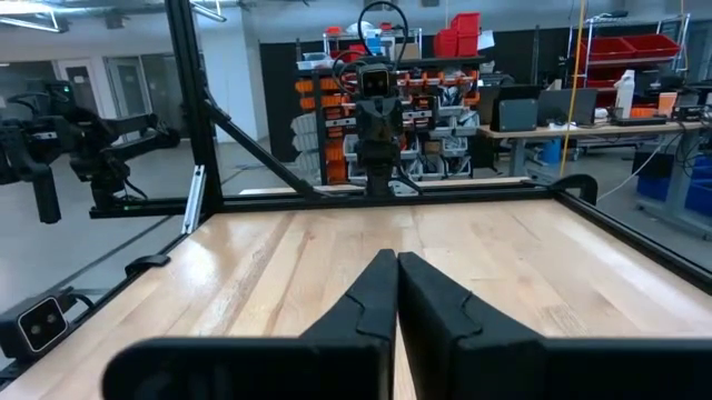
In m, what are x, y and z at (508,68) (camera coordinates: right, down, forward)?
(1.329, -1.174, 3.135)

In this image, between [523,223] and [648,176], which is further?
[648,176]

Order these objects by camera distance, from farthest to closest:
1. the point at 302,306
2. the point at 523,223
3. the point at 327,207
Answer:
the point at 327,207, the point at 523,223, the point at 302,306

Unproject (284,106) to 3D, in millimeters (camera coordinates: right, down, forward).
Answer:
(-691, -924, 3448)

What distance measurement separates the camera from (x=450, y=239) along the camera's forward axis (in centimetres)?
60.5

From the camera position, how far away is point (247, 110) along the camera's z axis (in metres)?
3.989

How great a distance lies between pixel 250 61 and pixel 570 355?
431.1cm

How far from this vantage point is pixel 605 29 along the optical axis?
9.367ft

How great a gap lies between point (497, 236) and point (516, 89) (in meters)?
1.710

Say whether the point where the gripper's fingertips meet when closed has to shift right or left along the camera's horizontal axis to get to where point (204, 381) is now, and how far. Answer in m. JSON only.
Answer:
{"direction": "left", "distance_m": 0.026}

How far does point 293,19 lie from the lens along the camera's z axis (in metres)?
3.549

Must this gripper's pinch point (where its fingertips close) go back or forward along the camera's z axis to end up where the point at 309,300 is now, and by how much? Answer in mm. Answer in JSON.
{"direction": "forward", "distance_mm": 344}

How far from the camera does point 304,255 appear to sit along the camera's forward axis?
0.577m

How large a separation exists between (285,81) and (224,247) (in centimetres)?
307.9

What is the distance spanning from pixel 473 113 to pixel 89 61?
423.6 cm

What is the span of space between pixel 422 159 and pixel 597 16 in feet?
6.667

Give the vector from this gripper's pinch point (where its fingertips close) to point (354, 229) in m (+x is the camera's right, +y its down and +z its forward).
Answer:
(-0.015, 0.031, 0.558)

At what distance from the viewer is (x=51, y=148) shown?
0.664 metres

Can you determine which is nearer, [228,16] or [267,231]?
[267,231]

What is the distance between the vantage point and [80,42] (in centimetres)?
392.9

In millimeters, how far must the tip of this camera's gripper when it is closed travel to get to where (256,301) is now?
388

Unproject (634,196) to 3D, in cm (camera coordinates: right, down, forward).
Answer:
(229.9, -5.5, 295.7)

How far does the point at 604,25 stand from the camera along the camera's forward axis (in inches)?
111.89

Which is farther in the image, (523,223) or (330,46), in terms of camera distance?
(330,46)

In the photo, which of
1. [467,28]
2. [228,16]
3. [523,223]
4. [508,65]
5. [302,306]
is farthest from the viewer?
[228,16]

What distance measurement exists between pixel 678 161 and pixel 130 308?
3261 mm

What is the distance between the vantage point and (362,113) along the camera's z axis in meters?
0.583
